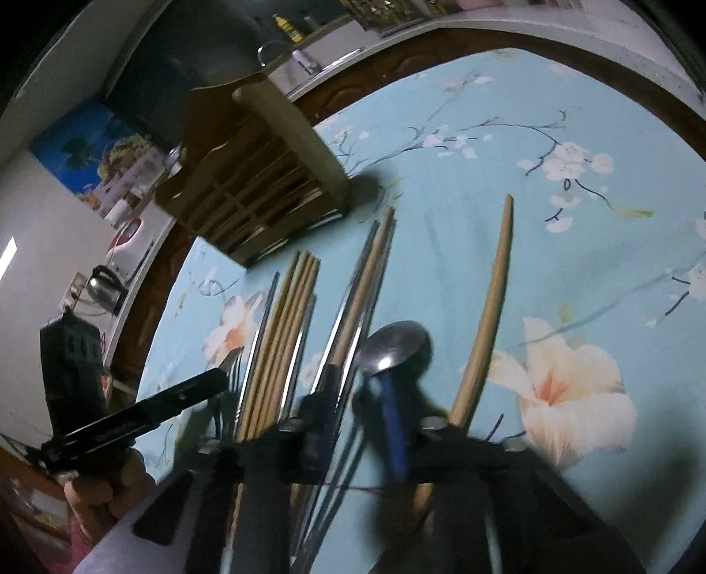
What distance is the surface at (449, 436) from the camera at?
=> 7.6 centimetres
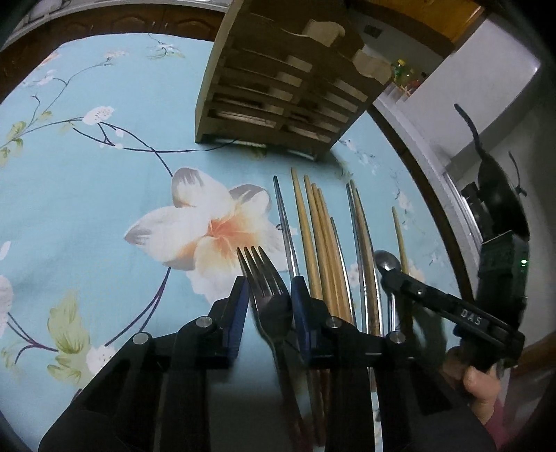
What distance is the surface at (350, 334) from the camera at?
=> 7.3 centimetres
